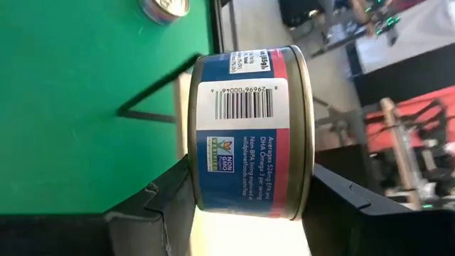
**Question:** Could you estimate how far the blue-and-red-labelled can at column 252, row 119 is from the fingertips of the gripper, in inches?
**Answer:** Straight-line range from the fingertips to the blue-and-red-labelled can at column 252, row 119: 1.4in.

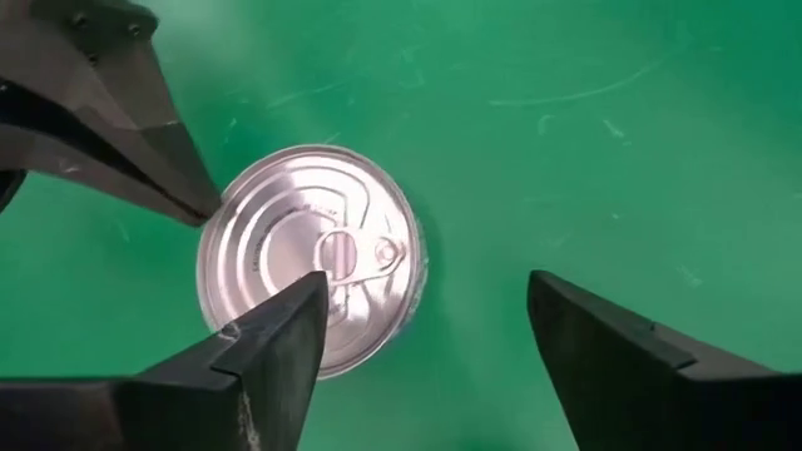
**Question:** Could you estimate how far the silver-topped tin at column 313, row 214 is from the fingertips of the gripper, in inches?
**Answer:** Straight-line range from the fingertips to the silver-topped tin at column 313, row 214: 2.5in.

